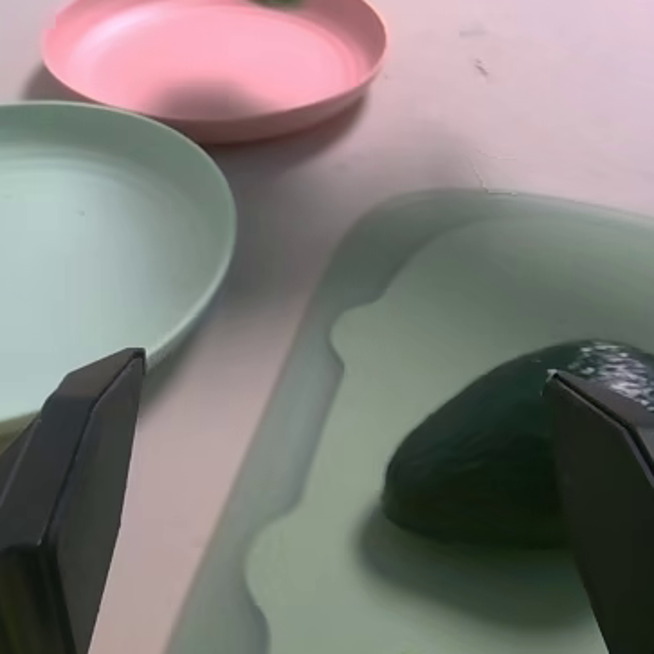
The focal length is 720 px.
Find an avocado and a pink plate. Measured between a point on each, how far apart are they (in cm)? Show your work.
Avocado: at (472, 471), depth: about 19.8 cm
Pink plate: at (161, 44), depth: about 44.6 cm
Offset in the image plane: about 26.0 cm
Depth offset = 44.6 - 19.8 = 24.8 cm
Straight-line distance = sqrt(offset in the image plane^2 + depth offset^2) = sqrt(26.0^2 + 24.8^2) = 35.9 cm
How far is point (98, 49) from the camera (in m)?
0.439
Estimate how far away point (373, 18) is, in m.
0.438
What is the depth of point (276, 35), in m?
0.455
